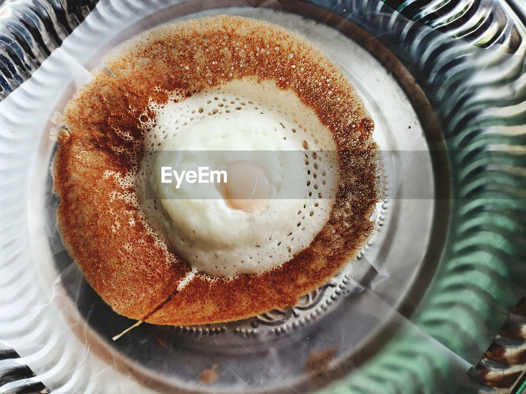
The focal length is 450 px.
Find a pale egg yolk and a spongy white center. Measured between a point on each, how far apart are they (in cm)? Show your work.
Pale egg yolk: pixel (245, 187), depth: about 21.6 cm
Spongy white center: pixel (224, 145), depth: about 21.9 cm
Difference across the image: about 2.3 cm
Depth difference = 21.9 - 21.6 = 0.3 cm
Total distance = sqrt(difference across the image^2 + depth difference^2) = sqrt(2.3^2 + 0.3^2) = 2.3 cm
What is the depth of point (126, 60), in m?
0.240
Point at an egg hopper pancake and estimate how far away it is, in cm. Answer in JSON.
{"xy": [120, 151], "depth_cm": 23.6}
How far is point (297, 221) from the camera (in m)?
0.227
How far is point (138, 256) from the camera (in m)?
0.229
